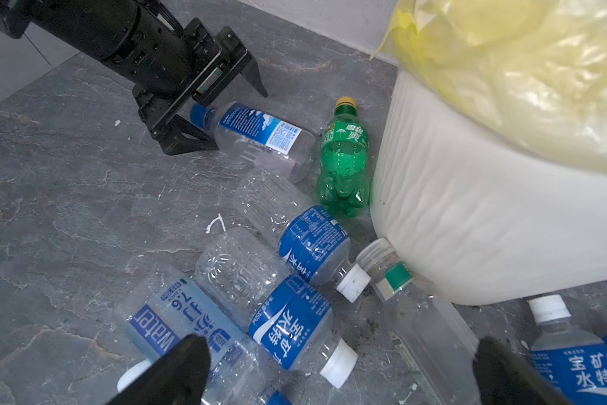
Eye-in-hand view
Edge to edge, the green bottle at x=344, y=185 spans 5.7 cm.
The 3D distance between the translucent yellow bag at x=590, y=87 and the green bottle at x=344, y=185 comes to 24.1 cm.
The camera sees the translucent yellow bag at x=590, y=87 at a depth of 7.5 cm.
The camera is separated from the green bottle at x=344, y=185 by 30.6 cm.
